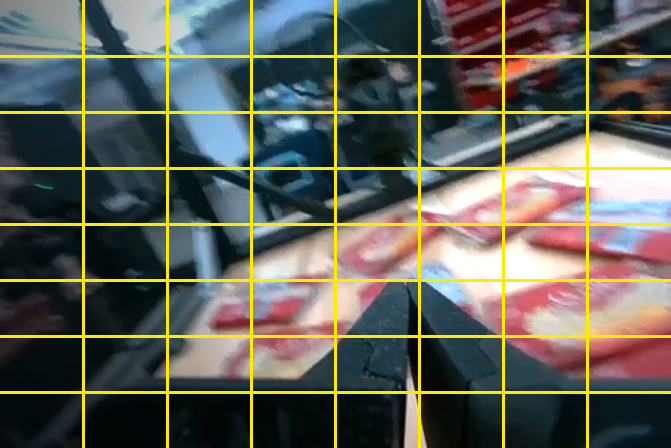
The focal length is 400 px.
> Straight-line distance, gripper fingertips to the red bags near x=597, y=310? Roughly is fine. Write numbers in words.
twenty-six centimetres
